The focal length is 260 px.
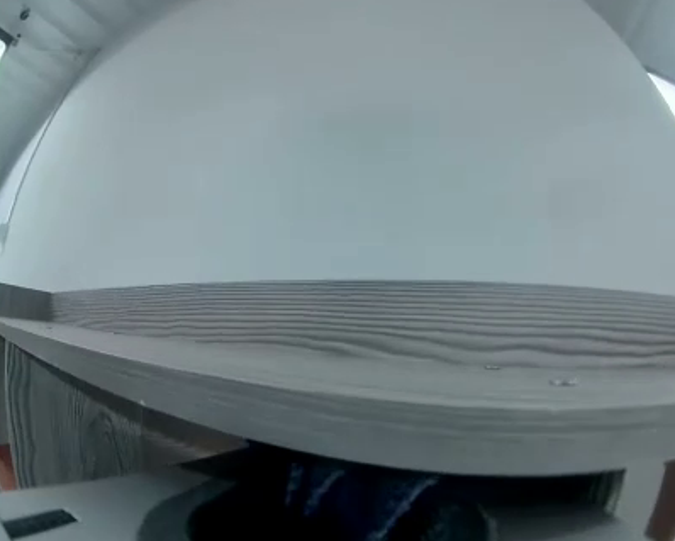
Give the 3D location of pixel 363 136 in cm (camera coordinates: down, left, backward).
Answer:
(-12.3, -2.4, -22.8)

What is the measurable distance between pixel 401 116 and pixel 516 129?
10.4cm

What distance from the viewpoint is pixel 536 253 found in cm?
16.5

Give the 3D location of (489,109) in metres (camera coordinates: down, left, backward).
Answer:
(-0.154, -0.139, -0.209)

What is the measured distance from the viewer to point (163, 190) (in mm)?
289

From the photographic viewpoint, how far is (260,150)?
0.843 ft

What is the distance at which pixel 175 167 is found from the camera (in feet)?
0.97

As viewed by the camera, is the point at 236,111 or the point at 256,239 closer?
the point at 256,239

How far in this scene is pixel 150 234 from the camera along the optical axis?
27.2 cm

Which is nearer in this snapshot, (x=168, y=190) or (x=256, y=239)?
(x=256, y=239)

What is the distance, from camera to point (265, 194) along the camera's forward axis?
0.24 meters

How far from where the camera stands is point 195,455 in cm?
17.9

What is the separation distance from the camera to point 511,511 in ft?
0.13

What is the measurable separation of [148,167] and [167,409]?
397mm

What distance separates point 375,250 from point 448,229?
2.22 inches

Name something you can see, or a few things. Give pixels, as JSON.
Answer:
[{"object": "grey top board", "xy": [433, 387]}]

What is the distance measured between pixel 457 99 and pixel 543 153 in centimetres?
9.3

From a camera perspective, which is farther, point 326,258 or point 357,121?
point 357,121
